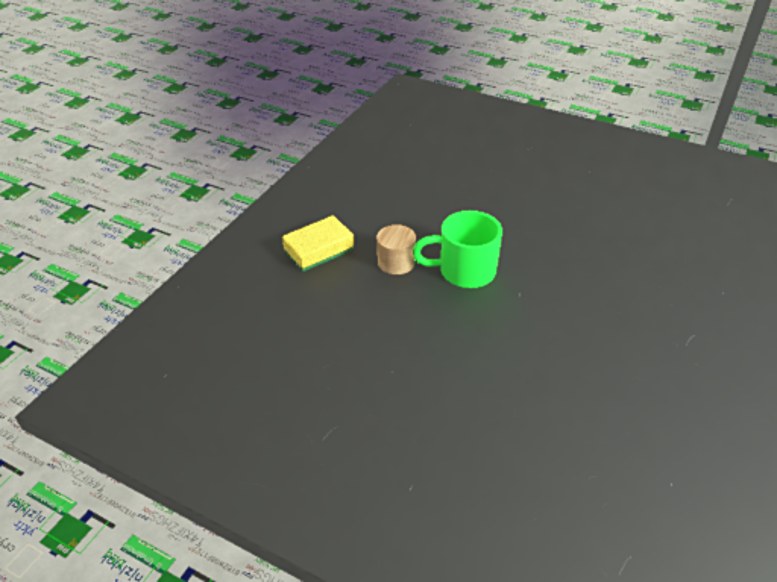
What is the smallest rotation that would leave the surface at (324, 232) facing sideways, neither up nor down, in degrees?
90 degrees
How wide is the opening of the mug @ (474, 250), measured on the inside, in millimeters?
75 mm
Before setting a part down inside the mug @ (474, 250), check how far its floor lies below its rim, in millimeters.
72 mm
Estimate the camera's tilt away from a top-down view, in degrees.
47 degrees
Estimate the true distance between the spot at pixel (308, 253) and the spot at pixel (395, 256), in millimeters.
127 mm
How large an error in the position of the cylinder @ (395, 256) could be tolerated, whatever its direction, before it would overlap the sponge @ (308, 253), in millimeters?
43 mm
